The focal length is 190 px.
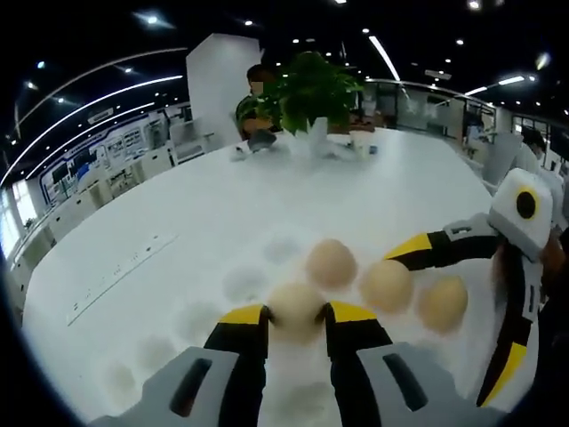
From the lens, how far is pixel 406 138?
0.932m

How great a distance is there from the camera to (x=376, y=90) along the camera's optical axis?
4.475 metres

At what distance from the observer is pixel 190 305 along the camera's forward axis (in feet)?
0.431

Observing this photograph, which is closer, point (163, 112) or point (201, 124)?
point (201, 124)

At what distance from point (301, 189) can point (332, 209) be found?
9.5cm

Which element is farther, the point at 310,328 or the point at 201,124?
the point at 201,124

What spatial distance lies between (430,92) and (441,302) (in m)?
6.592

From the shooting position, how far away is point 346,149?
0.532 m

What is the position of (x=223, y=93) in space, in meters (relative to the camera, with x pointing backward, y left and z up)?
(-2.430, 1.112, 1.985)

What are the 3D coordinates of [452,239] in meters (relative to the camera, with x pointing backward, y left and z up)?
(-0.122, -0.144, -0.021)

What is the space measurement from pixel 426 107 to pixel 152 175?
268.94 inches

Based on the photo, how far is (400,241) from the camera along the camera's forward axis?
218 mm

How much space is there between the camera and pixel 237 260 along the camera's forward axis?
0.177m

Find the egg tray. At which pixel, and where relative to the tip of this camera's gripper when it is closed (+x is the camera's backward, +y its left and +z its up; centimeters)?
(222,294), offset (-1.8, 5.6, -1.5)

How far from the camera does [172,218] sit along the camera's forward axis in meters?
0.326

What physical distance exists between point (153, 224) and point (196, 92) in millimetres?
3609

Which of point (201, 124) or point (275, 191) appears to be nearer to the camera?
point (275, 191)

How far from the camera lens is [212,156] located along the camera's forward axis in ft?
2.575

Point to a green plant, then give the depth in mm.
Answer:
(307, 89), 408 mm
